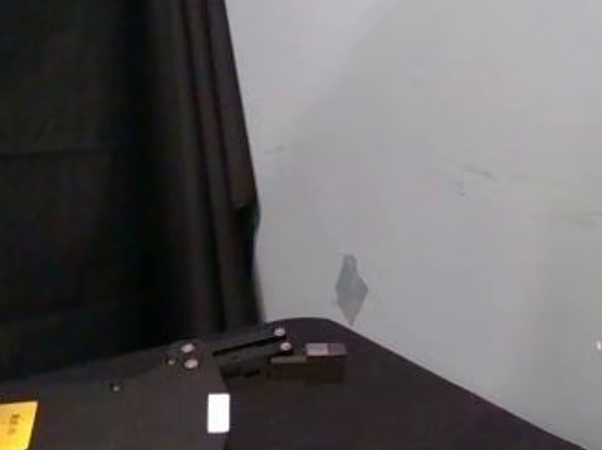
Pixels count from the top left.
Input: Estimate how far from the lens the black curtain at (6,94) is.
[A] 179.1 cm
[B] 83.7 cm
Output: B
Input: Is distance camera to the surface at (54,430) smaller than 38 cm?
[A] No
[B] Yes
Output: B
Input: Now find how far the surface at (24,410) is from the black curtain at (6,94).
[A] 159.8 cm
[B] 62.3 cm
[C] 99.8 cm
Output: B
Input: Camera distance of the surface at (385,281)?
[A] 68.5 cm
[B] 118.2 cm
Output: A
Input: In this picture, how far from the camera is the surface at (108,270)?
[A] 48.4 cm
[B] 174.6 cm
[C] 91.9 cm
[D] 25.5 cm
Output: C
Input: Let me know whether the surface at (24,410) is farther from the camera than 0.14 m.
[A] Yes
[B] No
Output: A
